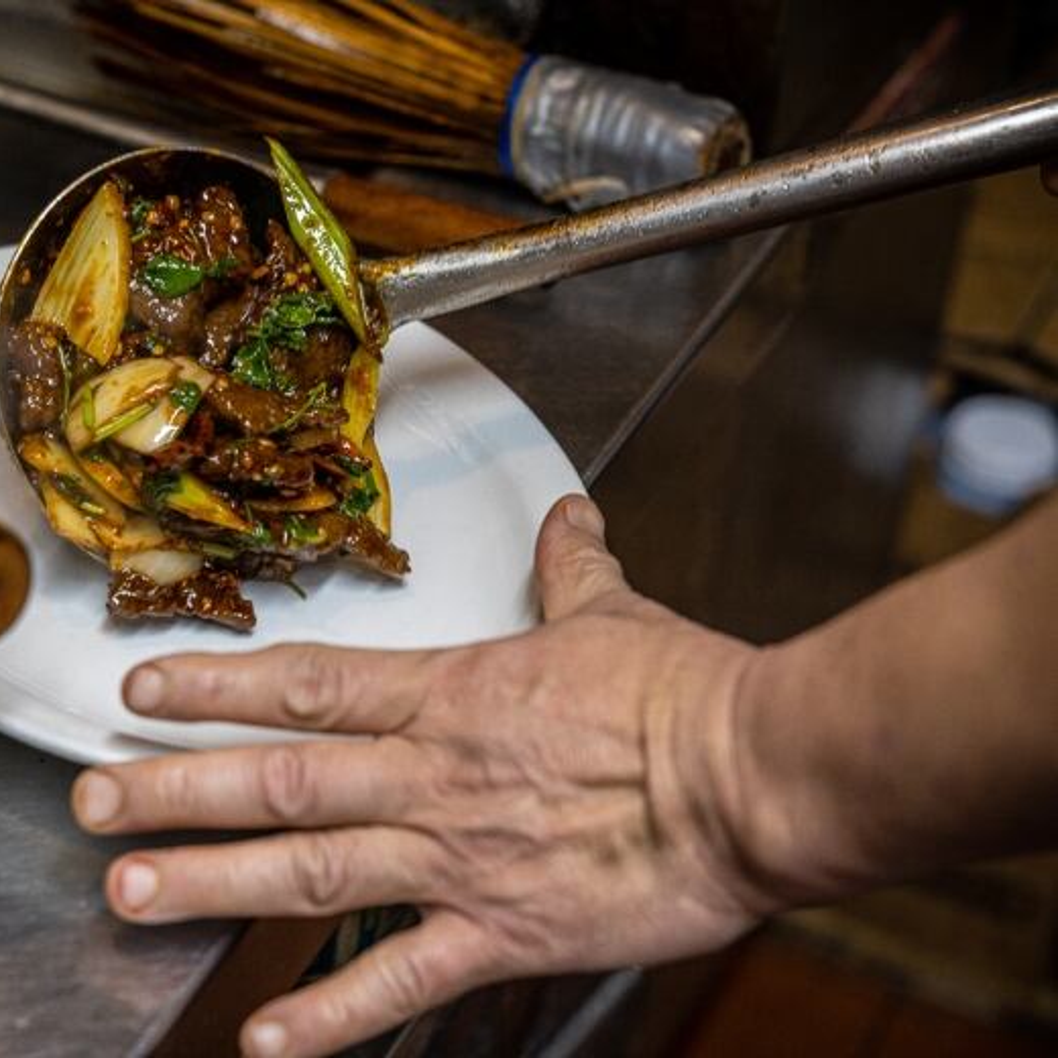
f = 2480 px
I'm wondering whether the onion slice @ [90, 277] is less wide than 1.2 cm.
no

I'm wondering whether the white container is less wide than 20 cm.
yes

